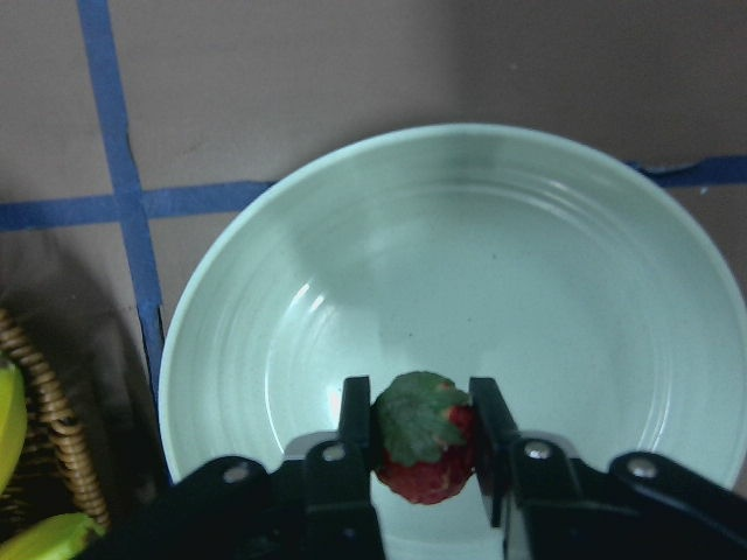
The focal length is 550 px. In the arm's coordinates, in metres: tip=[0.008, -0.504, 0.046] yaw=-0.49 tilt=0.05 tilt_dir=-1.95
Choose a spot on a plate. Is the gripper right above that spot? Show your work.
Plate: pixel (460, 251)
Going straight down, the gripper lands at: (422, 410)
Gap right in the picture ≈ 0.015 m
Gap up in the picture ≈ 0.038 m
Picture right, in the arm's axes = (cos(yaw), sin(yaw)) = (cos(-0.49), sin(-0.49)) = (0.882, -0.471)
Picture up, in the arm's axes = (-sin(yaw), cos(yaw)) = (0.471, 0.882)
Move = gap right × picture right + gap up × picture up = 0.015 × (0.882, -0.471) + 0.038 × (0.471, 0.882) = (0.031, 0.026) m
New position = tip + move = (0.008, -0.504) + (0.031, 0.026) = (0.039, -0.478) m
Distance to move = √(0.031² + 0.026²) = 0.040 m
Lined up (within 0.02 m)? 0.040 ≥ 0.02, so no
